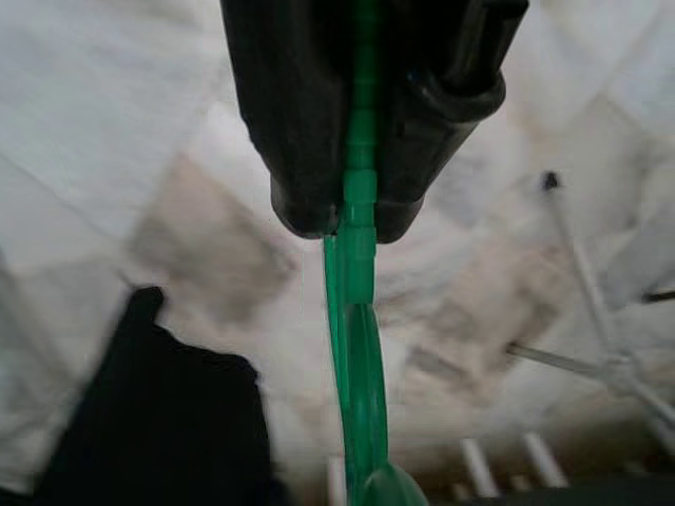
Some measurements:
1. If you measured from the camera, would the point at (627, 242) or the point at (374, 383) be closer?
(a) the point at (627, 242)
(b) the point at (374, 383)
(b)
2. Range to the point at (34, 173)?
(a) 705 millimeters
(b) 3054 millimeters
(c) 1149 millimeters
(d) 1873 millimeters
(a)
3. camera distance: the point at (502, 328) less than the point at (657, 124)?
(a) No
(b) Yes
(a)
